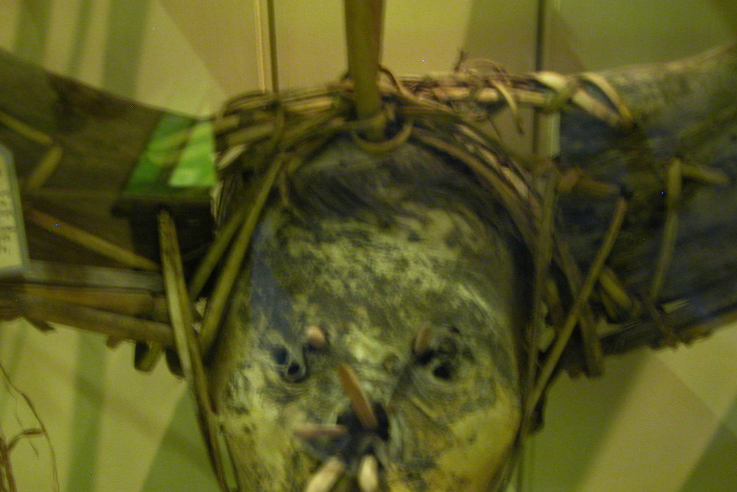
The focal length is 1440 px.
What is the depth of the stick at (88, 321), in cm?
66.5
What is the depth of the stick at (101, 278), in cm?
66.5
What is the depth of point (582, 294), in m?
0.65
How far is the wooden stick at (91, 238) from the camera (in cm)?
66.5
